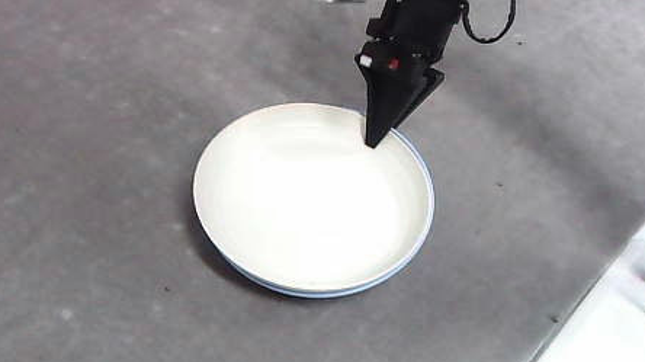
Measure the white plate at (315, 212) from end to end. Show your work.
True span ≈ 21.3 cm
Opposite edges: (195, 199), (433, 199)
Apparent span = 433 − 195 = 238 px
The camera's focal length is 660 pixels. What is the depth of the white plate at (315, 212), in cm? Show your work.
Depth = focal length × true span ÷ apparent span = 660 × 21.3 ÷ 238 = 59.1 cm
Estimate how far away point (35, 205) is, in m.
0.59
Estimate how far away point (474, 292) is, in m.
0.58
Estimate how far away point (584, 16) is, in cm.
87.3
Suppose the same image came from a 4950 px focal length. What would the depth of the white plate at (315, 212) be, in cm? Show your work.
Depth = focal length × true span ÷ apparent span = 4950 × 21.3 ÷ 238 = 443.0 cm
